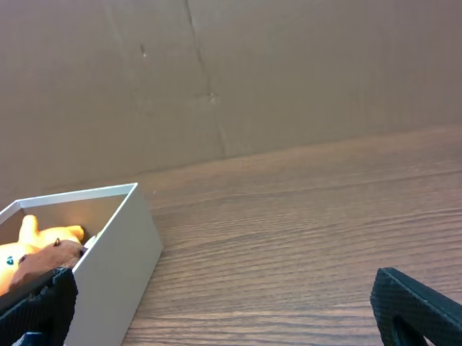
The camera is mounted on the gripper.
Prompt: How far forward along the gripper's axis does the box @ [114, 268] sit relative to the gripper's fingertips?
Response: In the pointing direction, the distance still to close between the jaws and the box is 165 millimetres.

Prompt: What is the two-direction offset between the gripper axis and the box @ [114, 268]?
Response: To center the box @ [114, 268] on the tool axis, the gripper moves 104 millimetres to the left and 142 millimetres down.

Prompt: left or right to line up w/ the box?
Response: The box is positioned to the gripper's left.

